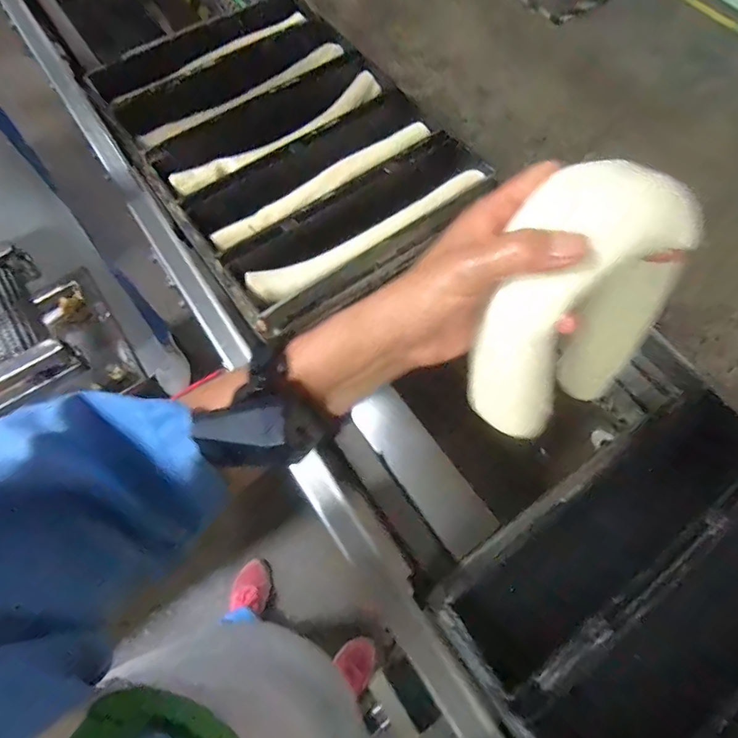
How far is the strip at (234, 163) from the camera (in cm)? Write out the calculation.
Endpoints: (174, 189), (376, 81)
Actual span ≈ 32.9 cm
Span in the image = √((376 - 174)² + (189 - 81)²) = 229 px
Focal length ≈ 460 px
Distance = focal length × actual span / span in the image = 460 × 32.9 / 229 = 66.1 cm
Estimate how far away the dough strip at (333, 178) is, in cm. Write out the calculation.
Endpoints: (215, 247), (425, 126)
Actual span ≈ 33.0 cm
Span in the image = √((425 - 215)² + (247 - 126)²) = 242 px
Distance = focal length × actual span / span in the image = 460 × 33.0 / 242 = 62.7 cm
